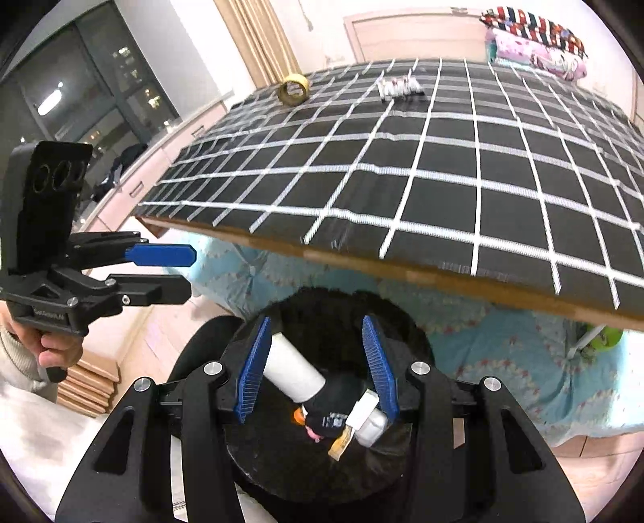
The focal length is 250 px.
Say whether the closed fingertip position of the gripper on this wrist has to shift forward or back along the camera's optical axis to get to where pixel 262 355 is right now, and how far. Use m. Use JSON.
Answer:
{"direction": "back", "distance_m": 0.032}

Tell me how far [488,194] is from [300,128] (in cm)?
22.0

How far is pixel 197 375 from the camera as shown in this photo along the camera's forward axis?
0.070m

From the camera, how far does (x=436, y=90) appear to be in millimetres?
220

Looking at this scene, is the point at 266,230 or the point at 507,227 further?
the point at 266,230

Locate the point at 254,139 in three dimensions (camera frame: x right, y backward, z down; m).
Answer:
(-0.088, -0.287, -0.165)

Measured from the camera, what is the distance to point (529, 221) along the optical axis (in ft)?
0.328

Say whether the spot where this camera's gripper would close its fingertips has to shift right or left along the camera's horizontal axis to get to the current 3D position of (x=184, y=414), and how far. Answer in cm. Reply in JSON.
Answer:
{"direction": "left", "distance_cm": 4.1}

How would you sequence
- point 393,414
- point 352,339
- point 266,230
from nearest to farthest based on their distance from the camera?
point 393,414 → point 266,230 → point 352,339

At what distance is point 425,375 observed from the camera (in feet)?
0.230

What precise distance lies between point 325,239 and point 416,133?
13.2 centimetres

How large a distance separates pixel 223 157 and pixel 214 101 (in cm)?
146.0

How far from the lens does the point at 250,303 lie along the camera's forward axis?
1.589 feet

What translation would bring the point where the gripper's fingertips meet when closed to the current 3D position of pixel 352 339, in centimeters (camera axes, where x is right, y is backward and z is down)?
(3.2, -12.4, 4.3)

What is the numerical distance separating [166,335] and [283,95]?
50.30 inches

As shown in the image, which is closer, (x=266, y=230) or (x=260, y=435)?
(x=266, y=230)

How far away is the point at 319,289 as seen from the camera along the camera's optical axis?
0.835ft

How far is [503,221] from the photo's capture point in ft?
0.352

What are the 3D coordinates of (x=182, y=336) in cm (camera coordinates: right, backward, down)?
(-71.0, -107.3, 36.9)

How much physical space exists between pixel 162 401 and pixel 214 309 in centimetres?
118.2

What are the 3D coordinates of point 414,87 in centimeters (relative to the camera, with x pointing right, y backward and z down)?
(11.5, -23.1, -22.0)

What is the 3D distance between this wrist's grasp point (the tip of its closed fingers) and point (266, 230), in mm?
80

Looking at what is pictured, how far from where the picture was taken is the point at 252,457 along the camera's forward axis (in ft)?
0.708

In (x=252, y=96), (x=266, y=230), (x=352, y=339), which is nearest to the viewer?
(x=266, y=230)

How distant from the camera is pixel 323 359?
0.301 m

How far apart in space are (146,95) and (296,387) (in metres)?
2.303

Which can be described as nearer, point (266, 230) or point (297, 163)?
point (266, 230)
